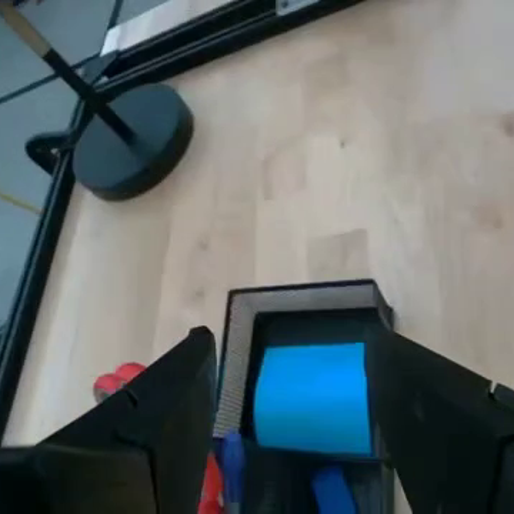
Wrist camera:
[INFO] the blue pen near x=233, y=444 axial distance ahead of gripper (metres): 0.075
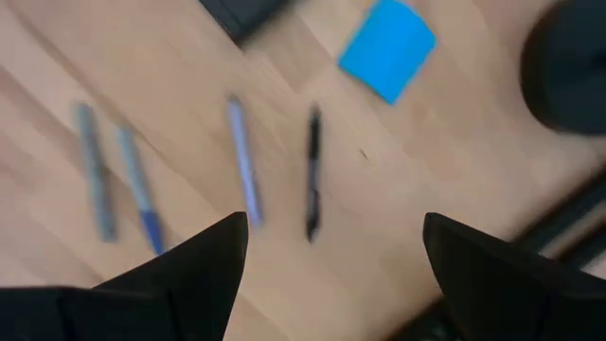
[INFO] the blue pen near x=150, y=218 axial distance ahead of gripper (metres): 0.172
